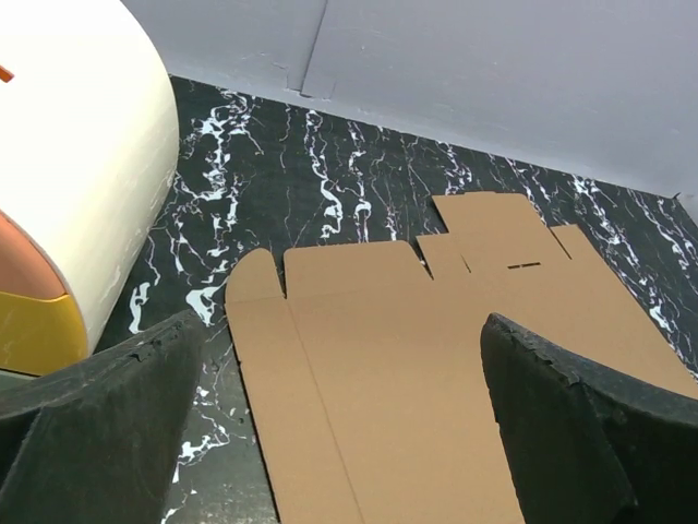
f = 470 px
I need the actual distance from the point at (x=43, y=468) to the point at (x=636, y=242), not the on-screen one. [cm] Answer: 85.1 cm
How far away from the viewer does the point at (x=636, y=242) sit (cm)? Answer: 75.1 cm
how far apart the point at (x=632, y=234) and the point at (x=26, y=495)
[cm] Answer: 86.6 cm
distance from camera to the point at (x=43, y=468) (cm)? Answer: 7.2 cm
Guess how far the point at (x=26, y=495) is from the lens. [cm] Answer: 6.8 cm
